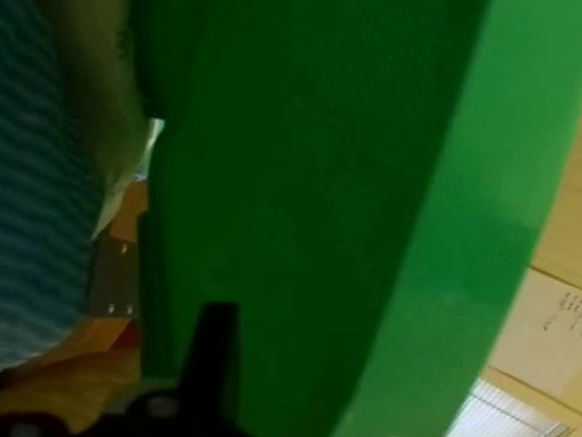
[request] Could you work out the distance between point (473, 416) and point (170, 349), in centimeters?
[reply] 286.1 cm
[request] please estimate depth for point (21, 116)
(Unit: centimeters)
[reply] 23.1 cm
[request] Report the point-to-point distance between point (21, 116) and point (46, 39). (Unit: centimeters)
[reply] 2.9 cm
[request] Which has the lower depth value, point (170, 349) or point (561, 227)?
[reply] point (170, 349)
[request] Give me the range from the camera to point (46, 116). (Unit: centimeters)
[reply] 24.2 cm
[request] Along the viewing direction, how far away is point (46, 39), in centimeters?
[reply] 24.5 cm
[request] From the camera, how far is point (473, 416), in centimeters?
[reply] 288.3 cm
